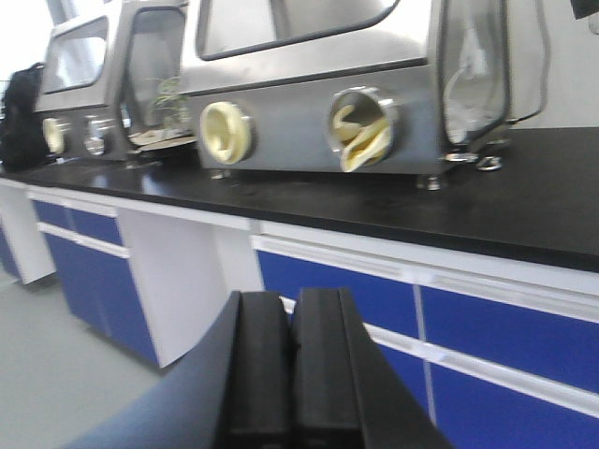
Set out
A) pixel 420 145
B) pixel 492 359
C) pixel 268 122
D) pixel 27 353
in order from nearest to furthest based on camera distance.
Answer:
pixel 492 359
pixel 420 145
pixel 268 122
pixel 27 353

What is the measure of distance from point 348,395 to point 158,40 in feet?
5.979

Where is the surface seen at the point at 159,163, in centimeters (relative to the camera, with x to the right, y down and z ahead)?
(-45.9, -14.4, 162.9)

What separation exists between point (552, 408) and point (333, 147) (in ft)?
1.846

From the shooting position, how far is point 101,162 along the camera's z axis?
189.6cm

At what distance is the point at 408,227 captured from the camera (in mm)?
720

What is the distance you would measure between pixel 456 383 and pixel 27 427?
1.506 meters

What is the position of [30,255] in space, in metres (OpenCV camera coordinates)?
(-1.465, 0.292, 2.629)

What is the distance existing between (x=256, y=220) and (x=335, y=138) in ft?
0.759

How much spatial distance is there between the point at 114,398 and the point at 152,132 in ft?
3.183

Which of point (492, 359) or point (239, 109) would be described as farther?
point (239, 109)

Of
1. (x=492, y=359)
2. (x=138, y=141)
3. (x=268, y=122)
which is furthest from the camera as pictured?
(x=138, y=141)

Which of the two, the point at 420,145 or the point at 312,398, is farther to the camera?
the point at 420,145

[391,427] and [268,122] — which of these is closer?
[391,427]

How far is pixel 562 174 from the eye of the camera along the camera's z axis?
32.79 inches

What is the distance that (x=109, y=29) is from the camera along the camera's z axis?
1.593 m

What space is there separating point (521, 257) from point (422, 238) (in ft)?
0.457

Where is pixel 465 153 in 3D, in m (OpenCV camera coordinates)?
(0.317, -0.091, 0.842)

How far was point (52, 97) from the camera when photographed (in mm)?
1885

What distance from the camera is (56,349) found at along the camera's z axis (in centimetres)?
206.5

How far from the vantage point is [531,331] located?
0.652 meters

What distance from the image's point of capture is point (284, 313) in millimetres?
114

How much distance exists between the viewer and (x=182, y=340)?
1.690 m
